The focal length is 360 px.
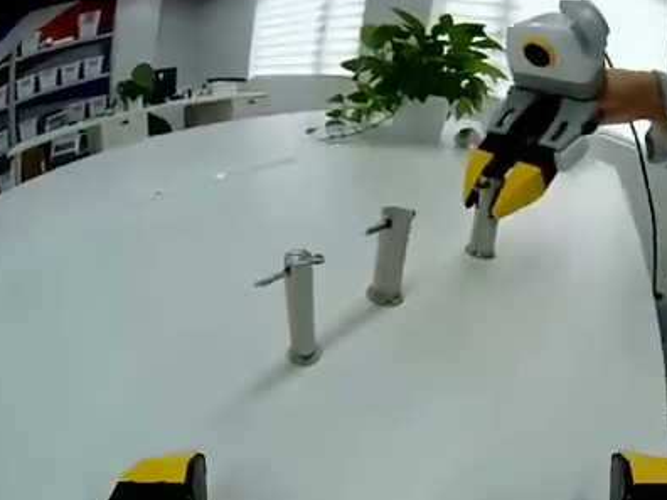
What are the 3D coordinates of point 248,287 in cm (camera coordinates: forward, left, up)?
(25.7, 6.3, -2.6)

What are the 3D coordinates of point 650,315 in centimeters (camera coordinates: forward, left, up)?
(23.7, -30.1, -5.2)

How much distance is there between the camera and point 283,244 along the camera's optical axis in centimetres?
31.9

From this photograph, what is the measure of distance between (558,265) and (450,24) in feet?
2.469

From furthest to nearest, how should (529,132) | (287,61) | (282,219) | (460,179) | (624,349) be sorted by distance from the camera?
(287,61) → (460,179) → (282,219) → (529,132) → (624,349)

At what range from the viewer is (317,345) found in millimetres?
195

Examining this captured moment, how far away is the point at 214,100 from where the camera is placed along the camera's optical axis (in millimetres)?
3017

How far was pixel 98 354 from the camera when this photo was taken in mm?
187

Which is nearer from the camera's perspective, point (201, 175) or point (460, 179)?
point (201, 175)

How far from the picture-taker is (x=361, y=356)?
197 millimetres

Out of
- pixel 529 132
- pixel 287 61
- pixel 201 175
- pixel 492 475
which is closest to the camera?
pixel 492 475

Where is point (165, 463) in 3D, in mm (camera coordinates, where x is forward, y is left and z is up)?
(84, 54, -60)

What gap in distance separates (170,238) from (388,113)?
2.183ft

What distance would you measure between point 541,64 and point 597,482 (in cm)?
28.4

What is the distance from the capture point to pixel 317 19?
3.057 metres

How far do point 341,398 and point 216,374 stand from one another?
0.232 feet

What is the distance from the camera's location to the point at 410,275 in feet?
0.915

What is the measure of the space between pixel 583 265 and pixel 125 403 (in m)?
0.424

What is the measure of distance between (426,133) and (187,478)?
91.7 cm

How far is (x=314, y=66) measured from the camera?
324.3 cm

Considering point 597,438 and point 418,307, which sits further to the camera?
point 418,307

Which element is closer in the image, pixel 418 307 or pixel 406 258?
pixel 418 307

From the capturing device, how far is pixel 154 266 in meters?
0.282
